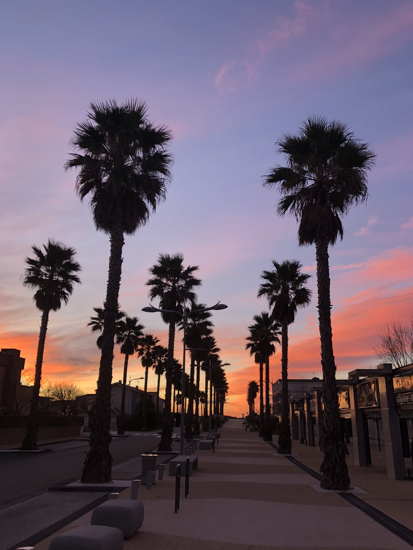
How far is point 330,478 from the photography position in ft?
47.8

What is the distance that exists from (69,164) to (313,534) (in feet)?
50.3

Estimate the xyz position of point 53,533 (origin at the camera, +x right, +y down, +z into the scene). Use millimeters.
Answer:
(-3045, 5145, 8863)

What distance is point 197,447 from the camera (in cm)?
3422

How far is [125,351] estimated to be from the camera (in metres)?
54.2

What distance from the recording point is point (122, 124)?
17.7 meters

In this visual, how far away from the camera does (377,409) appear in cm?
1967

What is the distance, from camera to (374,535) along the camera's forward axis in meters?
8.96

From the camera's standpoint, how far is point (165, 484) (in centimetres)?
1525

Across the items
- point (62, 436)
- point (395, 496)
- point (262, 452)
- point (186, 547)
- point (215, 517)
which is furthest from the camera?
point (62, 436)

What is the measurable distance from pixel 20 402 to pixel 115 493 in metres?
46.8

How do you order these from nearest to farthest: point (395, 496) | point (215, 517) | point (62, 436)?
point (215, 517), point (395, 496), point (62, 436)

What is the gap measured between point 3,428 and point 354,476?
27678 mm

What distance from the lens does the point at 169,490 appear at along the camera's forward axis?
14082 mm

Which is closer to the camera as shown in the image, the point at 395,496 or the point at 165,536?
the point at 165,536

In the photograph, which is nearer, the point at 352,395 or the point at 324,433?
the point at 324,433

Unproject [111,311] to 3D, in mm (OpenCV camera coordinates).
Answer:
(-3399, 1316, 15950)

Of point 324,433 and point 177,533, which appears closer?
point 177,533

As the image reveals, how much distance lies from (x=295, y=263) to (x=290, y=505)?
2283 centimetres

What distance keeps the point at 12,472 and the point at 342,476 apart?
1381 centimetres

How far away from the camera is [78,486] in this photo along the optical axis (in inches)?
536

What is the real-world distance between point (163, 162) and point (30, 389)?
162 ft

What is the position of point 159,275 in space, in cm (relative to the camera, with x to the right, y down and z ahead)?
(-345, 3, 3296)
